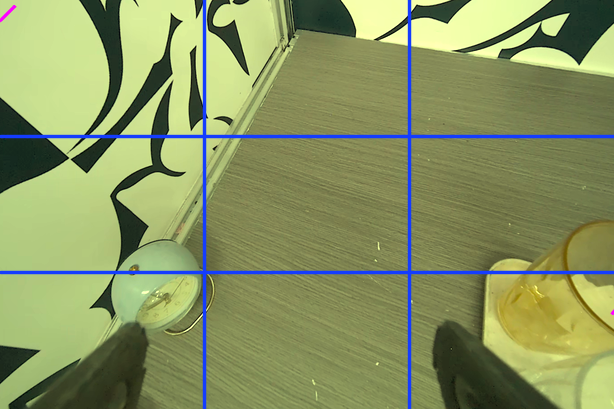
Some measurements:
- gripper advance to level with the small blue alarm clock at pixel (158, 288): 153 millimeters
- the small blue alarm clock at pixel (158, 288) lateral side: Left
